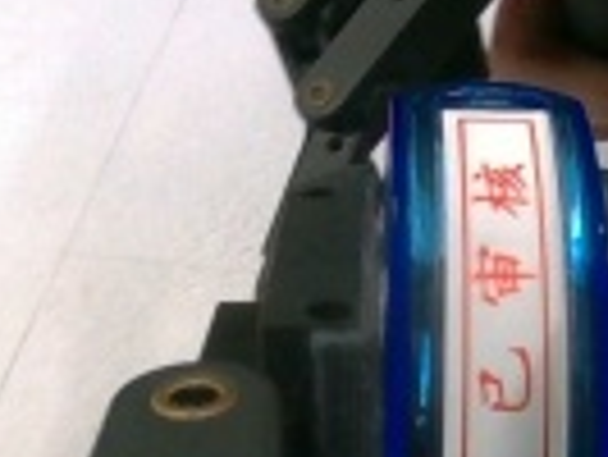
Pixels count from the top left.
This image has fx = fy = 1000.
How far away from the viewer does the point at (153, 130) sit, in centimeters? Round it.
Maybe 40 centimeters.
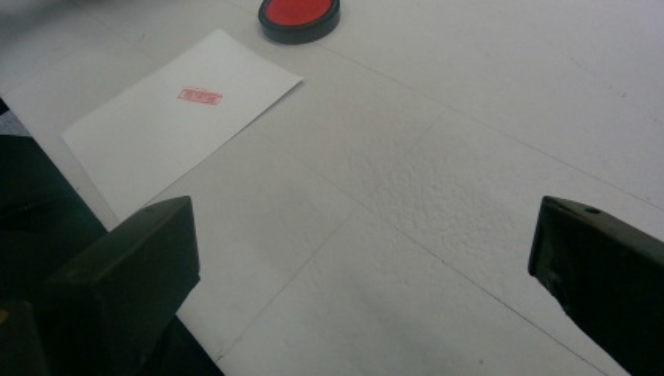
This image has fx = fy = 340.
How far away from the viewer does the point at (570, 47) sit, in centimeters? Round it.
Maybe 24 centimeters.
